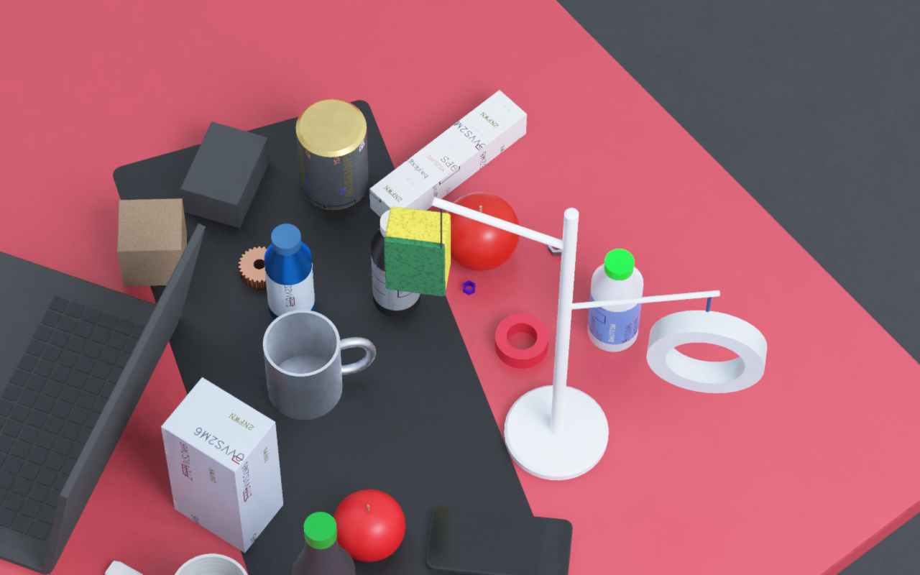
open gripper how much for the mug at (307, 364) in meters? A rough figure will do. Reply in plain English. Side to side, the width of the mug at (307, 364) is about 0.1 m.
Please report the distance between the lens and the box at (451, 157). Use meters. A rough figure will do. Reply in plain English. From where the picture was taken, the box at (451, 157) is about 3.2 m away.
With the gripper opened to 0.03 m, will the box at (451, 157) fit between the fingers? no
